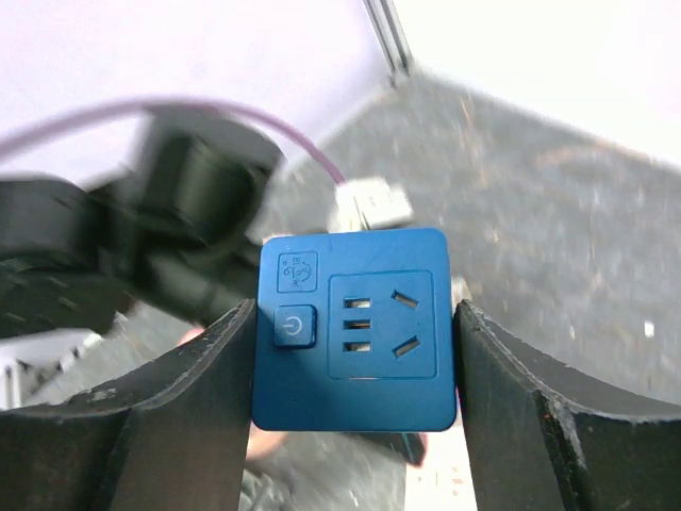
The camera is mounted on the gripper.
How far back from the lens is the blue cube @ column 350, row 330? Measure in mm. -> 129 mm.
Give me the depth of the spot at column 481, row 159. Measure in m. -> 0.515 m.
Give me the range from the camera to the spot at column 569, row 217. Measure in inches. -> 16.8 in.
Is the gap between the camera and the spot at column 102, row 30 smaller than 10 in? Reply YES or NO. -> NO.
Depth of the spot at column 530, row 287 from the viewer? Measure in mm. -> 403 mm.
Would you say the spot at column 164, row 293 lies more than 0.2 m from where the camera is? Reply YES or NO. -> YES.
